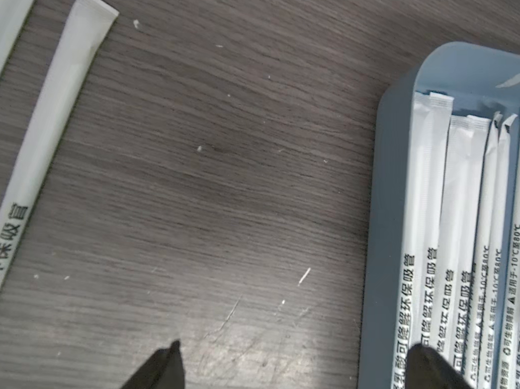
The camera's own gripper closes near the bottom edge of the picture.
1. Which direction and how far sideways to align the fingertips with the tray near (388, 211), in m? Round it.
0.05 m right
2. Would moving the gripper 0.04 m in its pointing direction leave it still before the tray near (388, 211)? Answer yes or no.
yes
